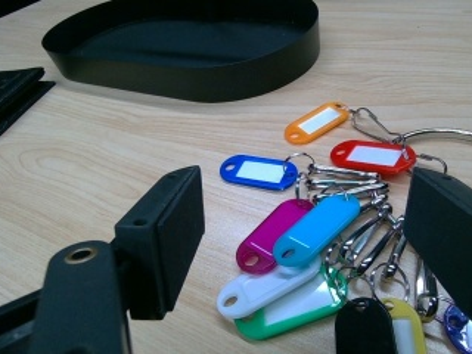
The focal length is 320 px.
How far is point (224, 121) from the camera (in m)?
0.23
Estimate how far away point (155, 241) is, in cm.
6.9
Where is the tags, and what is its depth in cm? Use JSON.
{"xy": [313, 229], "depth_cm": 14.2}
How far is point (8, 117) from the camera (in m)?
0.27
